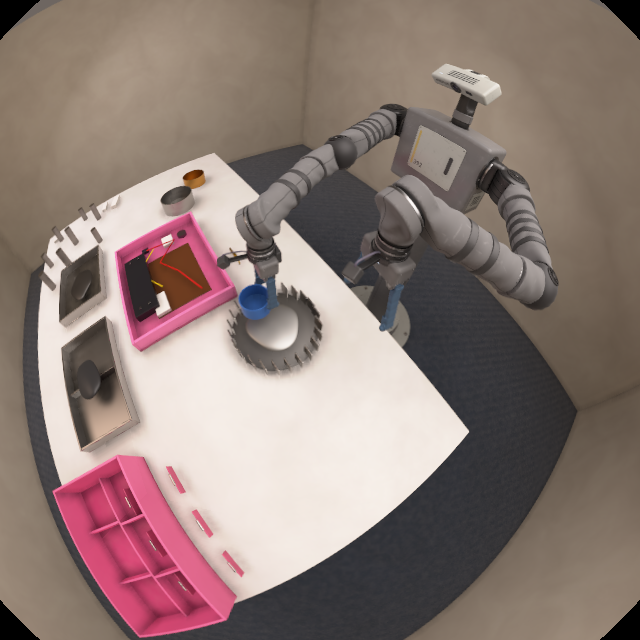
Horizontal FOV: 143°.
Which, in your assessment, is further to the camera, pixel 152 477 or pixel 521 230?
pixel 152 477

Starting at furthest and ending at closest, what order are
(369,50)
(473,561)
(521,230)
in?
(369,50)
(473,561)
(521,230)

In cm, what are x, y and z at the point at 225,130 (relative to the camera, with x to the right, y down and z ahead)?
(-109.4, -219.4, 225.9)

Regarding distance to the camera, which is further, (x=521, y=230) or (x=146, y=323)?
(x=146, y=323)

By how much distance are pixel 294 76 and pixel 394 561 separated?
4486 millimetres

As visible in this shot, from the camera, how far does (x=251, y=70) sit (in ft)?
5.80

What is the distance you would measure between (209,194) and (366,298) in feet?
3.68

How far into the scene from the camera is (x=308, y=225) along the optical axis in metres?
2.12

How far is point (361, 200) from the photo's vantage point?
7.856 ft

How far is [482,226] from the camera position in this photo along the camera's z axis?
1730 mm

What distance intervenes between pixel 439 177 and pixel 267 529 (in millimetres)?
1147

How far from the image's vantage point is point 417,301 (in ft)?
5.98

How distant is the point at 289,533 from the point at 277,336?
57.8 centimetres

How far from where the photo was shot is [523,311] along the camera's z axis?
173.1cm

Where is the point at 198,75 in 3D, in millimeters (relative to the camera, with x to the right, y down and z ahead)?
(-1218, -2451, 1515)

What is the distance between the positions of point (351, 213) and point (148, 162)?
90.28 inches

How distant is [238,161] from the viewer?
2.68 m

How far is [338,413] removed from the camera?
0.70 m

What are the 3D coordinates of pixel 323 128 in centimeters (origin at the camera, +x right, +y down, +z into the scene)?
(4.3, -236.7, 255.5)

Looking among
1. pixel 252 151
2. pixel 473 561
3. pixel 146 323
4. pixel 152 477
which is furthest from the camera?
pixel 252 151

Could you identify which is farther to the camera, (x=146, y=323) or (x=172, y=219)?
(x=172, y=219)

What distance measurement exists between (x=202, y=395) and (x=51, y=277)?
120.0 cm

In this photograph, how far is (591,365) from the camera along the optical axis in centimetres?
123.4
